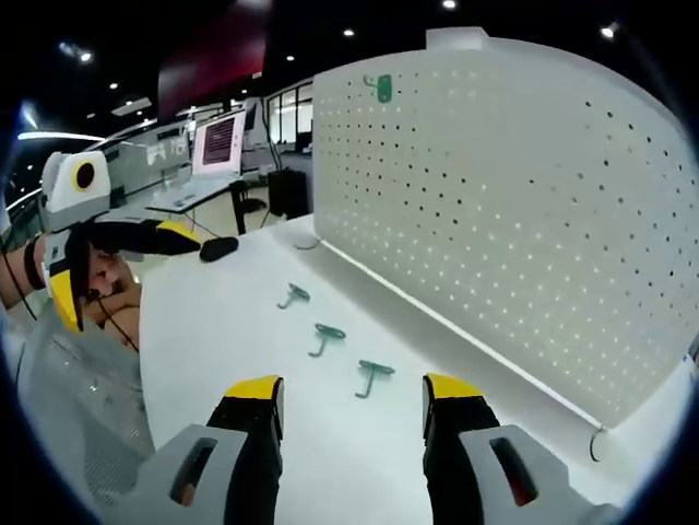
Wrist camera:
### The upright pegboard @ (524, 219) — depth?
approximately 18.6 cm

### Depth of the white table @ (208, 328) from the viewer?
approximately 29.1 cm

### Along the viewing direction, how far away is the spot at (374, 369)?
approximately 25.5 cm

